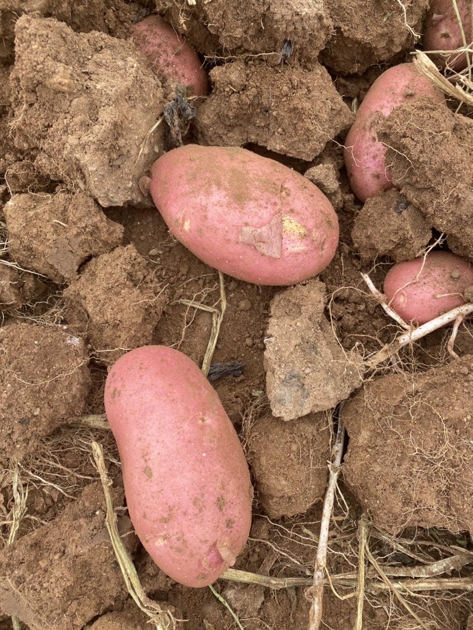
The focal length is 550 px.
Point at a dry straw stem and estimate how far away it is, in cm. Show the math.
Position in the image: (215, 323)
Edges: (206, 377), (219, 271)
Apparent size = sqrt((219 - 206)^2 + (377 - 271)^2) = 107 px
True size: about 6.5 cm
Distance from the camera = focal length * true size / apparent size = 550 * 6.5 / 107 = 33.4 cm
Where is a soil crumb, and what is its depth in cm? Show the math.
Position in the image: (85, 110)
Edges: (28, 15), (137, 202)
Apparent size = sqrt((137 - 28)^2 + (202 - 15)^2) = 216 px
True size: about 11.9 cm
Distance from the camera = focal length * true size / apparent size = 550 * 11.9 / 216 = 30.3 cm
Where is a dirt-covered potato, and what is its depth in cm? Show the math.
Position in the image: (245, 214)
Edges: (152, 169), (332, 255)
Apparent size = sqrt((332 - 152)^2 + (255 - 169)^2) = 199 px
True size: about 10.9 cm
Distance from the camera = focal length * true size / apparent size = 550 * 10.9 / 199 = 30.1 cm
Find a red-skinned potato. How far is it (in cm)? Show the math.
Position in the image: (178, 465)
Edges: (146, 346), (212, 580)
Apparent size = sqrt((212 - 146)^2 + (580 - 346)^2) = 243 px
True size: about 12.3 cm
Distance from the camera = focal length * true size / apparent size = 550 * 12.3 / 243 = 27.8 cm
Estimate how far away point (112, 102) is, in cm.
30.0
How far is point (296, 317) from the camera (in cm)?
31.5
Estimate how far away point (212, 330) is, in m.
0.336
